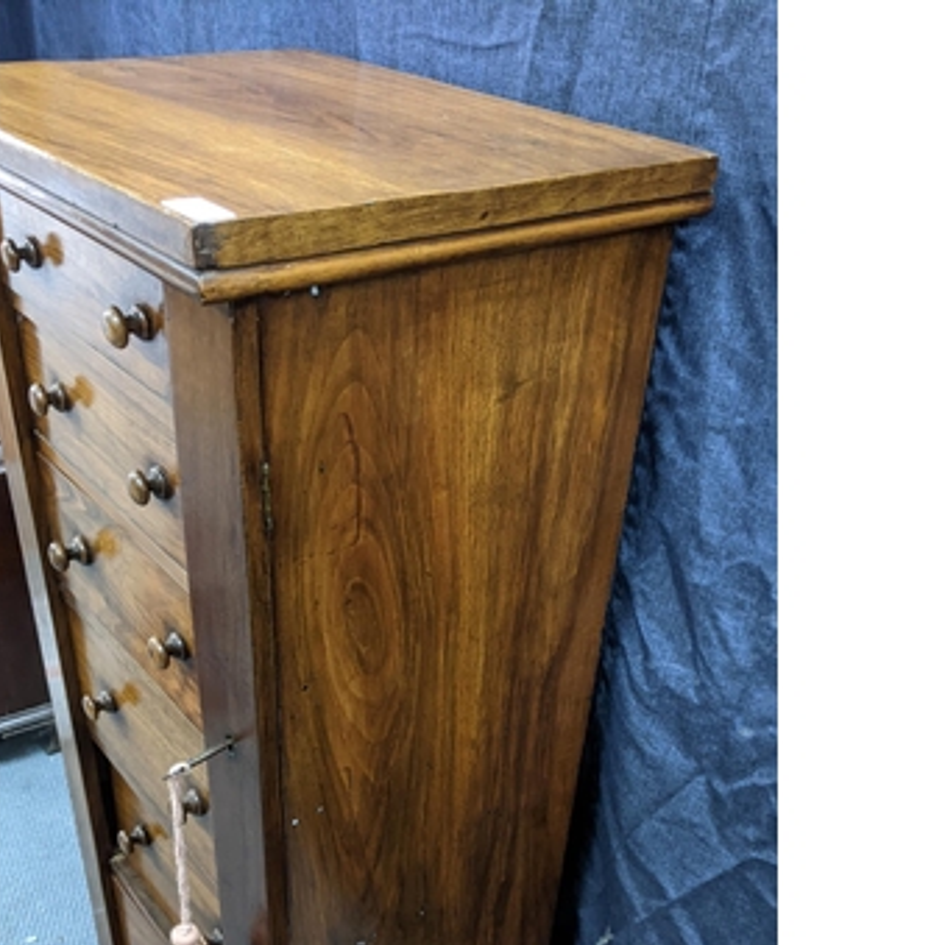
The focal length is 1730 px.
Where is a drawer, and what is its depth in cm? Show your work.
Pixel: (121, 586)
Opposite edges: (37, 469), (202, 723)
Size in the image = √((202 − 37)² + (723 − 469)²) = 303 px
True size ≈ 24.7 cm
Distance from the camera = focal length × true size ÷ size in the image = 1730 × 24.7 ÷ 303 = 141.0 cm
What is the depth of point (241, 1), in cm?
162.5
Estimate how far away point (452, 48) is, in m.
1.388
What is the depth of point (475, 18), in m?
1.359
